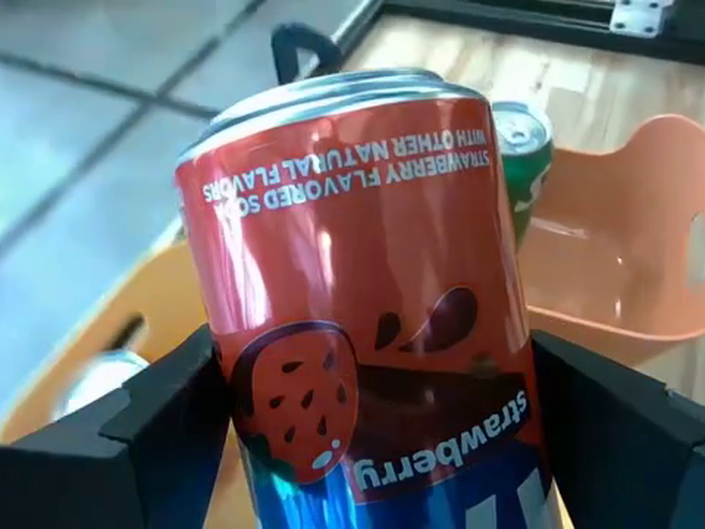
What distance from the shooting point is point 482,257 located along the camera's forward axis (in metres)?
0.08

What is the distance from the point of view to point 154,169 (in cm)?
181.2

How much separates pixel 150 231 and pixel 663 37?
1504 mm

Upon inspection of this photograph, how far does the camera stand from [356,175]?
0.07 m

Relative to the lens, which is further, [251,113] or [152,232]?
[152,232]

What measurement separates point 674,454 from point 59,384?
0.905 feet

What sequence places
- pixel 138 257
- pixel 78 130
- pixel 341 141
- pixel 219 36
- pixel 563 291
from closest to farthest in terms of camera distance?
pixel 341 141
pixel 563 291
pixel 138 257
pixel 78 130
pixel 219 36

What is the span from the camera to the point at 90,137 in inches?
77.45

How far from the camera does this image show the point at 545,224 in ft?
1.35

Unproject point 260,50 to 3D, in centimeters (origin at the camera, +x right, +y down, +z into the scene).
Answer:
(-44.2, -102.8, 228.1)

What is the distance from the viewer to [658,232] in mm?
335

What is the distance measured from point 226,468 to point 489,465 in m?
0.29

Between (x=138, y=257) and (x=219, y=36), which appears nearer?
(x=138, y=257)

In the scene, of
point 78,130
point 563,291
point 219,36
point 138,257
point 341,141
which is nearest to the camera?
point 341,141

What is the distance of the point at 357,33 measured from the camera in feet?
2.02

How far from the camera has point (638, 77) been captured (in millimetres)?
540

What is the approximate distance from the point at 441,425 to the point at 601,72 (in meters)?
0.60

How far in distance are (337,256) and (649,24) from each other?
65.4 centimetres

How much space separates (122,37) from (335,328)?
9.553 ft

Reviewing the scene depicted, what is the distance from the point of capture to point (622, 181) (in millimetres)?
359

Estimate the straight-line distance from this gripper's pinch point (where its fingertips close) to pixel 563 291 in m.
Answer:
0.32

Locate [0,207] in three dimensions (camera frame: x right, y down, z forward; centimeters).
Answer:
(-132.2, -21.3, 174.6)

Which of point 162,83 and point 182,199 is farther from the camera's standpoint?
point 162,83

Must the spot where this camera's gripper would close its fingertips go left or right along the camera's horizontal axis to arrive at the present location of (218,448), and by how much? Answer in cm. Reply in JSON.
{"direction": "left", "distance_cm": 3.3}

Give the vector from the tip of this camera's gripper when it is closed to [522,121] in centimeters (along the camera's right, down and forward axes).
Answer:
(10.7, -11.7, 21.6)

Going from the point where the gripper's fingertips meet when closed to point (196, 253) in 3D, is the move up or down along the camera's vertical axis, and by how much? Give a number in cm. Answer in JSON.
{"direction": "up", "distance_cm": 2.2}

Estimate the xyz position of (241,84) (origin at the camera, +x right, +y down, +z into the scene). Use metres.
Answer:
(-0.498, -0.807, 2.126)
